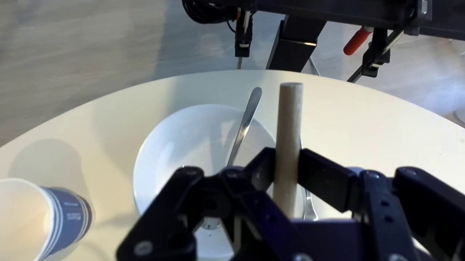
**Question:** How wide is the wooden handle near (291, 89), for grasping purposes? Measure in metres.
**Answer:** roughly 0.013 metres

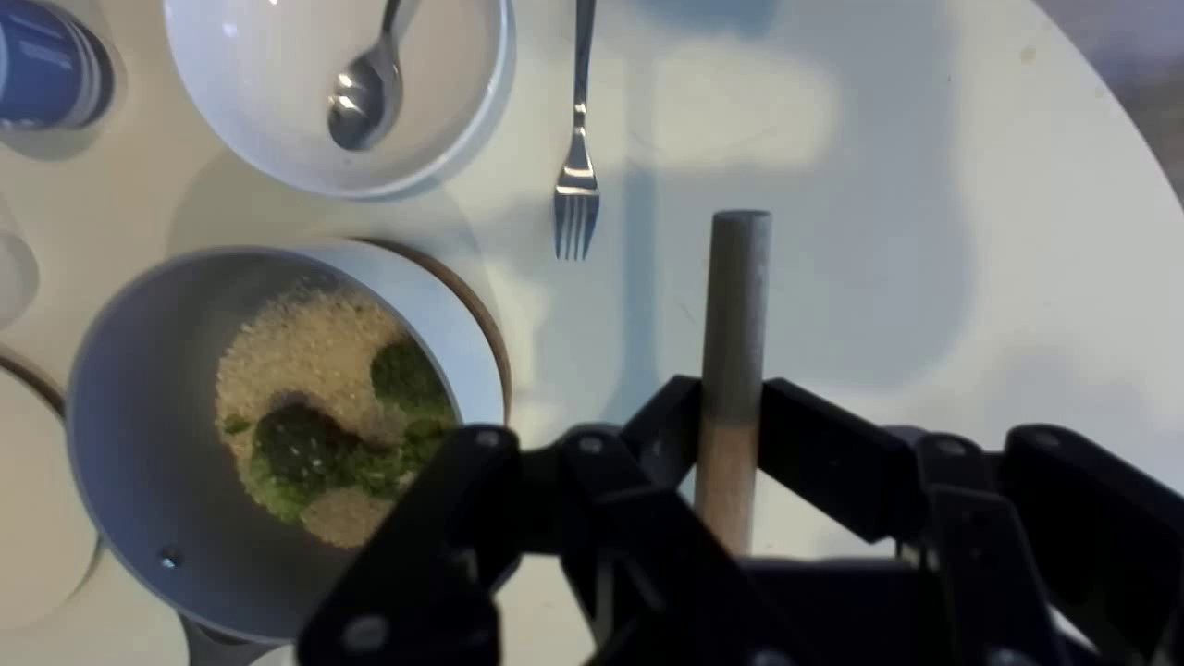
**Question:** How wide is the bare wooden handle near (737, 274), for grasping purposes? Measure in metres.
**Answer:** roughly 0.013 metres

